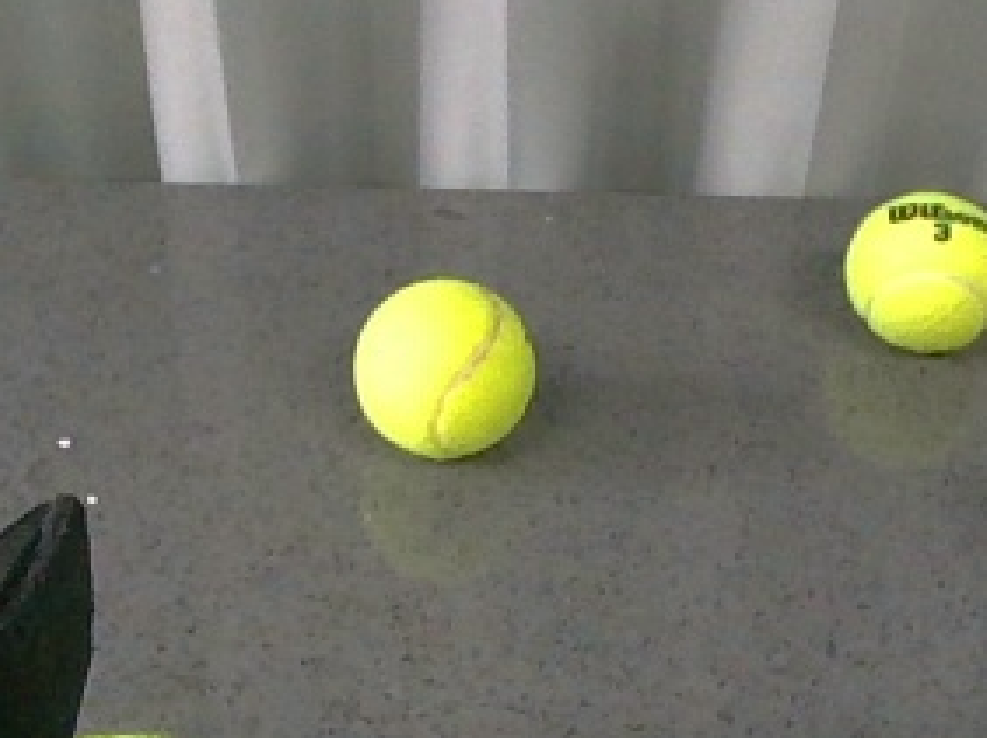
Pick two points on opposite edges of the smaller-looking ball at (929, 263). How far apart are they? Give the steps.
Actual span ~ 6.7 cm
Opposite edges: (929, 194), (929, 351)
Apparent span = 351 - 194 = 157 px
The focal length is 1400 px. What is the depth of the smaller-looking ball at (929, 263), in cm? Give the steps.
Depth = focal length * actual span / apparent span = 1400 * 6.7 / 157 = 59.7 cm
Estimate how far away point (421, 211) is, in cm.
69.9
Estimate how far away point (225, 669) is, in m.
0.437
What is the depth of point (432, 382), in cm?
49.7
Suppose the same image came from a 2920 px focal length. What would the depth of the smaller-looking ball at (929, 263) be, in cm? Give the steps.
Depth = focal length * actual span / apparent span = 2920 * 6.7 / 157 = 124.6 cm
